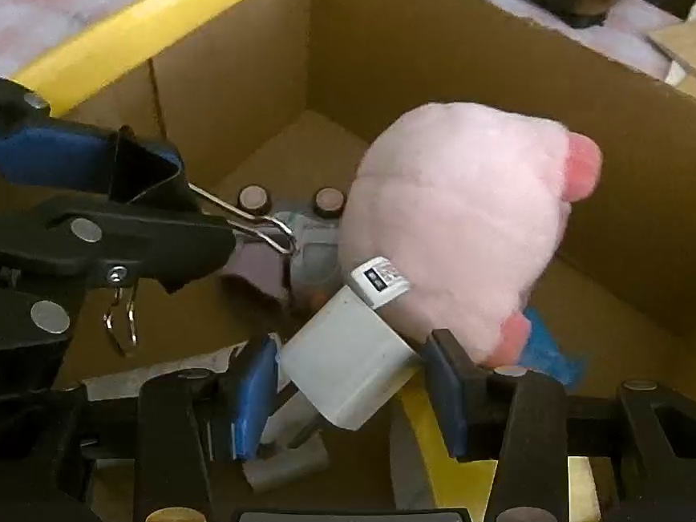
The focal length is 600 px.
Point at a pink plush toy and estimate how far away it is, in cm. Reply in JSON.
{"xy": [456, 219], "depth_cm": 16.7}
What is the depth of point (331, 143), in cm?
31.3
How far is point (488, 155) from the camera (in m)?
0.17
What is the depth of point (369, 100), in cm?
29.1
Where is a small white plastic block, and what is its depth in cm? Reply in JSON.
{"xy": [348, 359], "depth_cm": 13.2}
